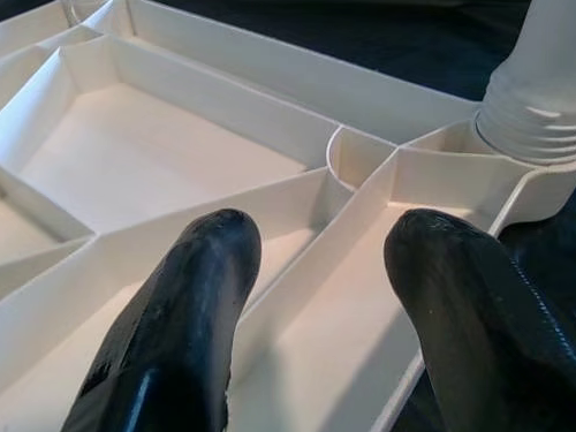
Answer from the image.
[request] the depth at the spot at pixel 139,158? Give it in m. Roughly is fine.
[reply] Roughly 0.27 m from the viewpoint.
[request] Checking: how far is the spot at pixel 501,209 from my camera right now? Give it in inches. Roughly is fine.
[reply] 7 in from the camera.
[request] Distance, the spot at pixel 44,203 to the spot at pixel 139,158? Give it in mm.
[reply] About 62 mm apart.
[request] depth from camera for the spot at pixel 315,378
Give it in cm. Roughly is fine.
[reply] Roughly 17 cm from the viewpoint.
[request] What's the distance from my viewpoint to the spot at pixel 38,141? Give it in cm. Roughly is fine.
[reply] About 28 cm.
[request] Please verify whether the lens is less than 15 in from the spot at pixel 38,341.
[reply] yes
